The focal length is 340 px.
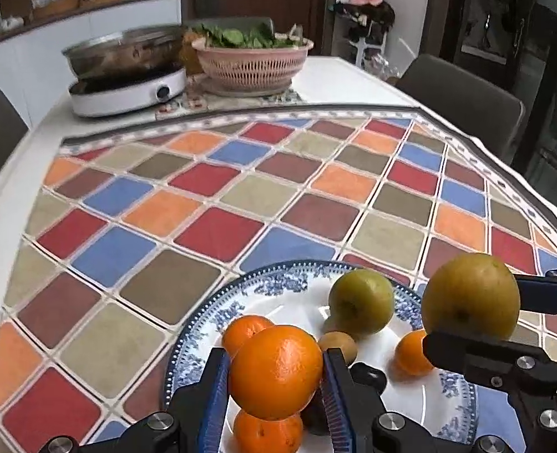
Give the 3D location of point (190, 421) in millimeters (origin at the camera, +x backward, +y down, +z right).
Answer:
(-74, 48, -22)

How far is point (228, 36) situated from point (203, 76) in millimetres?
146

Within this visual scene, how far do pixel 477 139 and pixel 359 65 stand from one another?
1.592 m

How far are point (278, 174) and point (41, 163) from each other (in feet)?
1.263

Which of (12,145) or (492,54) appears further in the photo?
(492,54)

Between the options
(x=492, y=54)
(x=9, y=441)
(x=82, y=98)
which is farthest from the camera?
(x=492, y=54)

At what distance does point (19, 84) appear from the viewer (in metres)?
1.267

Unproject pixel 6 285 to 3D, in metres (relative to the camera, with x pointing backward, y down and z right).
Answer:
(-0.263, 0.049, -0.278)

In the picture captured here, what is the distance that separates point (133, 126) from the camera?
544mm

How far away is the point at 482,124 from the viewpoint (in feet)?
2.061

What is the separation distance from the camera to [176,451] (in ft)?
0.210

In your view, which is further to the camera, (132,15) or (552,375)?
(132,15)

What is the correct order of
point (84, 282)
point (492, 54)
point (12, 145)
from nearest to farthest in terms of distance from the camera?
point (84, 282), point (12, 145), point (492, 54)

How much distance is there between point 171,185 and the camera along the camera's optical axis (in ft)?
1.298

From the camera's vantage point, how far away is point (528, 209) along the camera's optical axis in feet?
1.387

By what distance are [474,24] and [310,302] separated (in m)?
2.783

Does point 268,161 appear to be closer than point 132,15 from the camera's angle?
Yes

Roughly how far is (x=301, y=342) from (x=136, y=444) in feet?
0.203

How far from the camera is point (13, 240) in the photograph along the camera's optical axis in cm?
31.4

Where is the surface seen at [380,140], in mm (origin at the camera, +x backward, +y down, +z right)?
(-529, -143, 164)

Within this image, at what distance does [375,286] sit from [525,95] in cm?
154.6

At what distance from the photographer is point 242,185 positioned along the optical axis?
39.9 centimetres

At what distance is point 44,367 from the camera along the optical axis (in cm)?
20.5
